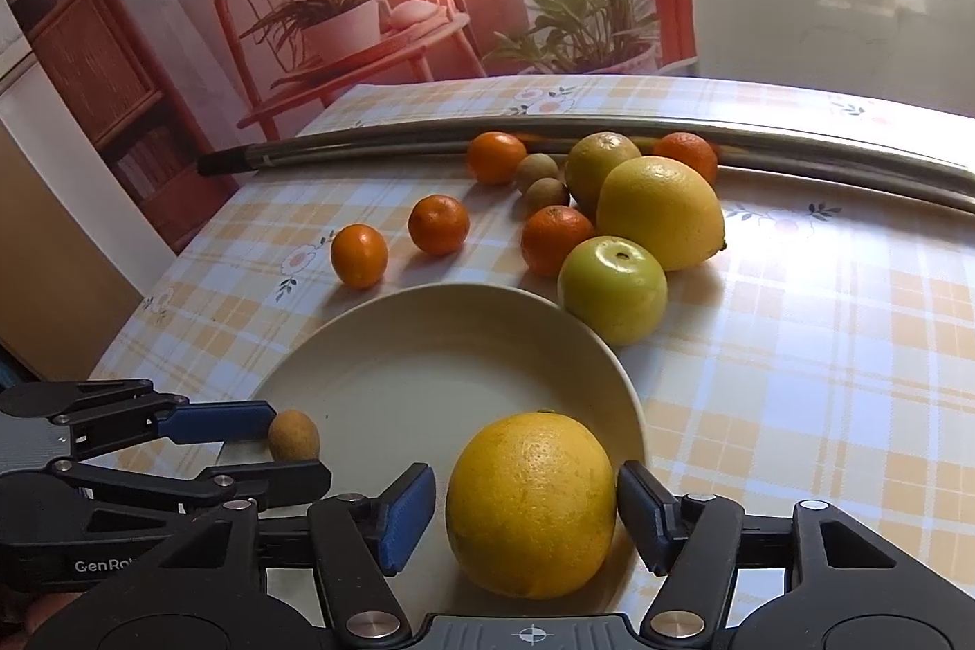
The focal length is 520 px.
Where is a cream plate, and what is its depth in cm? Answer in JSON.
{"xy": [398, 381], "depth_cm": 24.5}
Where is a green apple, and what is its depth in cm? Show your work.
Position in the image: (609, 282)
Edge pixels: (571, 252), (659, 323)
Apparent size = √((659 − 571)² + (323 − 252)²) = 113 px
Real size ≈ 4.7 cm
Depth = focal length × real size / apparent size = 520 × 4.7 / 113 = 21.6 cm
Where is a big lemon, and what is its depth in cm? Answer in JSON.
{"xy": [533, 484], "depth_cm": 12.4}
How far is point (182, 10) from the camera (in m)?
0.580
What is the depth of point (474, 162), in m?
0.320
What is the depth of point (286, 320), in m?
0.309
